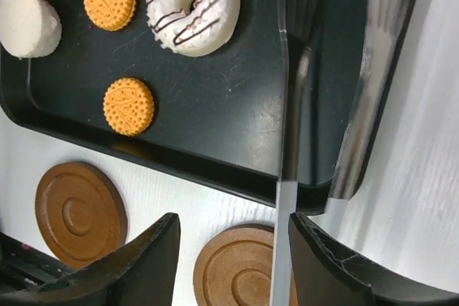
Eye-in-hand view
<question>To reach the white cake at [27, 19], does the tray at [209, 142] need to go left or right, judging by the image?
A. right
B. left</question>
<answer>B. left</answer>
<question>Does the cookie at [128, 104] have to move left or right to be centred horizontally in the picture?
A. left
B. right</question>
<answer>B. right</answer>
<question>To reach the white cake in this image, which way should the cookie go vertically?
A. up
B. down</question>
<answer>A. up</answer>
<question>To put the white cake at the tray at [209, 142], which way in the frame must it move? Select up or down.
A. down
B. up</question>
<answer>A. down</answer>
